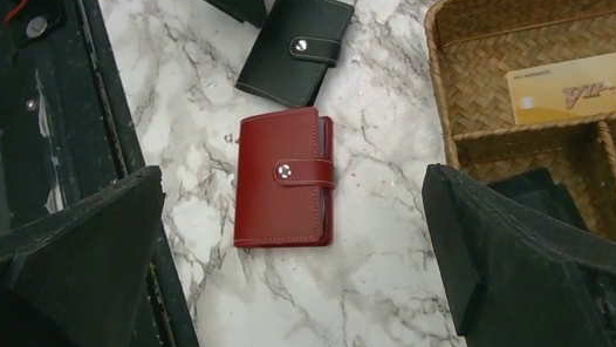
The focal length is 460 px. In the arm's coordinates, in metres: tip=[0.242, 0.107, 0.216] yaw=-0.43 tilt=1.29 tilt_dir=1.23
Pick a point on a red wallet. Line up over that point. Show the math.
Red wallet: pixel (283, 172)
Spot straight below the gripper: (389, 253)
Gap right in the picture ≈ -0.071 m
Gap up in the picture ≈ 0.060 m
Picture right, in the arm's axes = (cos(yaw), sin(yaw)) = (cos(-0.43), sin(-0.43)) = (0.909, -0.417)
Picture up, in the arm's axes = (-sin(yaw), cos(yaw)) = (0.417, 0.909)
Move = gap right · picture right + gap up · picture up = -0.071 · (0.909, -0.417) + 0.060 · (0.417, 0.909) = (-0.040, 0.084) m
Goal = tip + move = (0.242, 0.107) + (-0.040, 0.084) = (0.202, 0.191) m
Distance to move = √((-0.040)² + 0.084²) = 0.093 m
Lined up already (within 0.02 m)? 0.093 ≥ 0.02, so no
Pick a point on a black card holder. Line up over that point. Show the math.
Black card holder: pixel (300, 41)
Spot straight below the gripper: (389, 253)
Gap right in the picture ≈ -0.059 m
Gap up in the picture ≈ 0.173 m
Picture right, in the arm's axes = (cos(yaw), sin(yaw)) = (cos(-0.43), sin(-0.43)) = (0.909, -0.417)
Picture up, in the arm's axes = (-sin(yaw), cos(yaw)) = (0.417, 0.909)
Move = gap right · picture right + gap up · picture up = -0.059 · (0.909, -0.417) + 0.173 · (0.417, 0.909) = (0.019, 0.182) m
Goal = tip + move = (0.242, 0.107) + (0.019, 0.182) = (0.261, 0.289) m
Distance to move = √(0.019² + 0.182²) = 0.183 m
Lined up already (within 0.02 m)? 0.183 ≥ 0.02, so no
